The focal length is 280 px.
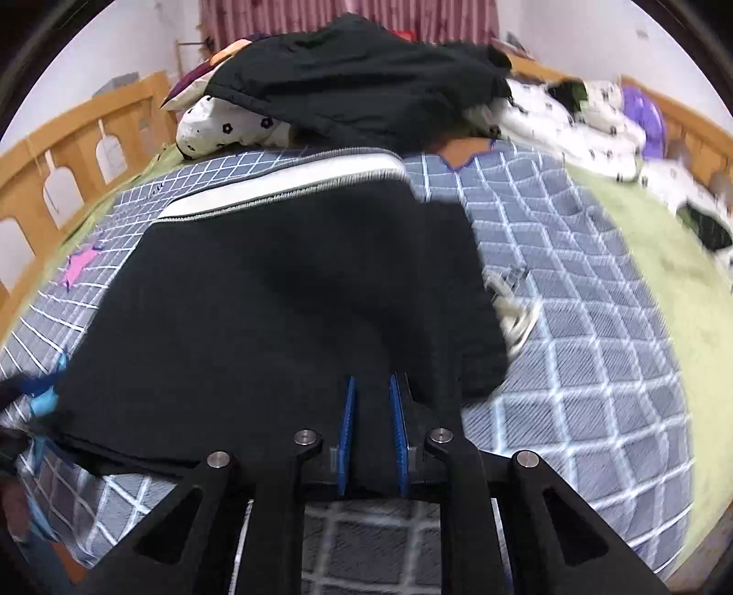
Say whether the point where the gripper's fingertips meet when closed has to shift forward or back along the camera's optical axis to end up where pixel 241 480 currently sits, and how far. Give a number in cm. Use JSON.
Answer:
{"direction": "back", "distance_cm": 7.0}

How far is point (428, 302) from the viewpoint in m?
0.134

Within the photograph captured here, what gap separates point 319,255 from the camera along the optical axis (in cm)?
16.1

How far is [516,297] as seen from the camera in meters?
0.206

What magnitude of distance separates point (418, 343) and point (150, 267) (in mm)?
228

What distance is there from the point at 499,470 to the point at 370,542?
3.47 inches

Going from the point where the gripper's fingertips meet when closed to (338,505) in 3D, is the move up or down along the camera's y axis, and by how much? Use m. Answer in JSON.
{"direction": "down", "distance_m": 0.062}

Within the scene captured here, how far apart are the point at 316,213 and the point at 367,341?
0.097m

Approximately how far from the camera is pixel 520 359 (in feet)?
0.558

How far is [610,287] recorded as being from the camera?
8.08 inches

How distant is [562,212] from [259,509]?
40.2 cm

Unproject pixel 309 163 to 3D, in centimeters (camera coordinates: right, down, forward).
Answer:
(-5.0, -12.1, 20.4)

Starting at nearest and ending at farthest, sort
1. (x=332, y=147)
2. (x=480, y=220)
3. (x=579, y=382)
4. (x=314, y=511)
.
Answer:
(x=314, y=511) < (x=579, y=382) < (x=480, y=220) < (x=332, y=147)

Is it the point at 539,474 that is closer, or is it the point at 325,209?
the point at 539,474

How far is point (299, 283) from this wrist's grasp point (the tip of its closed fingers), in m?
0.073

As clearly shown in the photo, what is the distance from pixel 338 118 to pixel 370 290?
1.179 feet

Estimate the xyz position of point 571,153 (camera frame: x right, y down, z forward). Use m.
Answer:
(0.456, -0.363, 0.448)

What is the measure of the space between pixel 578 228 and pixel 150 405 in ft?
1.448

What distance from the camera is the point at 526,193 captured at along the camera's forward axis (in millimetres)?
320

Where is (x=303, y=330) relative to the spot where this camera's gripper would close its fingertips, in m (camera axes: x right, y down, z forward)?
(-0.037, -0.027, 0.016)

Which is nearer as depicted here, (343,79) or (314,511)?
(314,511)

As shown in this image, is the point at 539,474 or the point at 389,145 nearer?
the point at 539,474

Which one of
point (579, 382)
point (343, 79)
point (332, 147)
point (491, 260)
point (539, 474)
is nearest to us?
point (539, 474)

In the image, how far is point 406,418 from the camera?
0.084 metres

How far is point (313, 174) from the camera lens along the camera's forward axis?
0.642 feet

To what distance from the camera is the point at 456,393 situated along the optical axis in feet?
0.396

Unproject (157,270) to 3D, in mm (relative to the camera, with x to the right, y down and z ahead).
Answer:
(-178, -34, 184)
